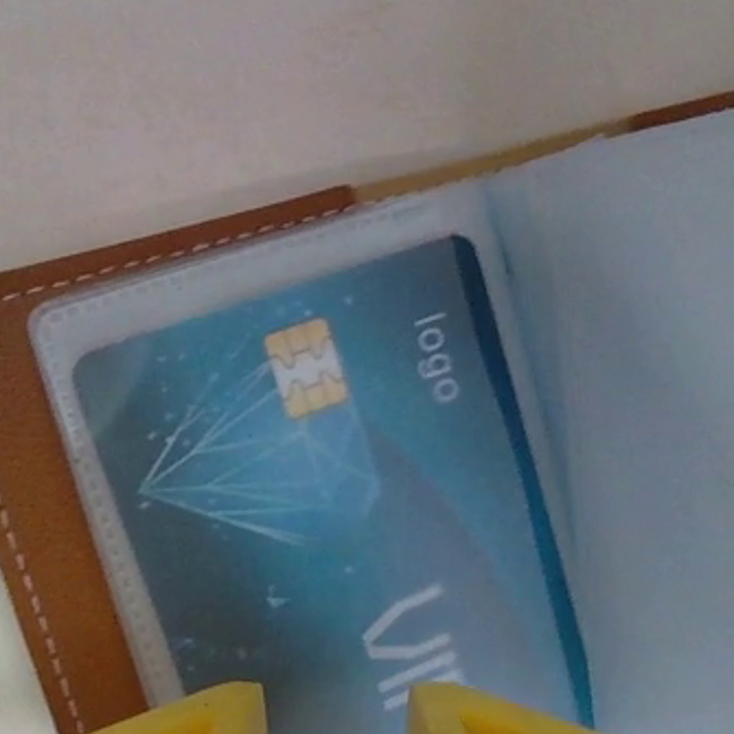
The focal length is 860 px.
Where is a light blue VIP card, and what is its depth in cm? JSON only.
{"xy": [314, 454], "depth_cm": 11.1}
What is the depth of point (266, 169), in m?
0.117
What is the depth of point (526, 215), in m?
0.119
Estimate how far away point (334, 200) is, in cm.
11.8
